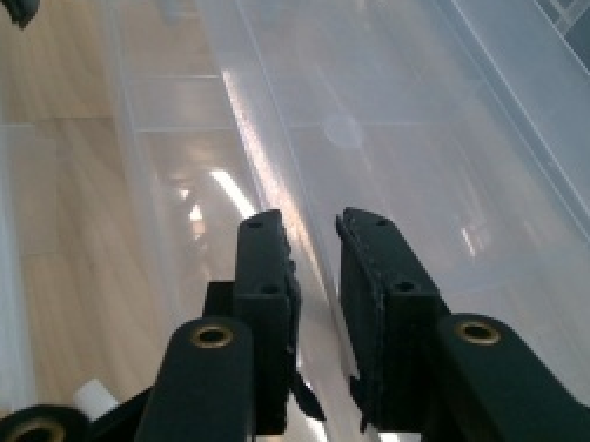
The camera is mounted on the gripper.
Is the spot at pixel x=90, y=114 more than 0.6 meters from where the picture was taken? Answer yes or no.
No.
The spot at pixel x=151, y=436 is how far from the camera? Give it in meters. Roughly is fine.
Approximately 0.05 meters.
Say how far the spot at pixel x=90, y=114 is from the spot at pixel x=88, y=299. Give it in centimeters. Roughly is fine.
Approximately 13 centimeters.
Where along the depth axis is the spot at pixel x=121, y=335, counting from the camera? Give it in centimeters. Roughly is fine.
Approximately 26 centimeters.
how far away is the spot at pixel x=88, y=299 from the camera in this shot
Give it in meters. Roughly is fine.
Approximately 0.26 meters.
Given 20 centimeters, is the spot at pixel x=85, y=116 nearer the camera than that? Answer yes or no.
No.
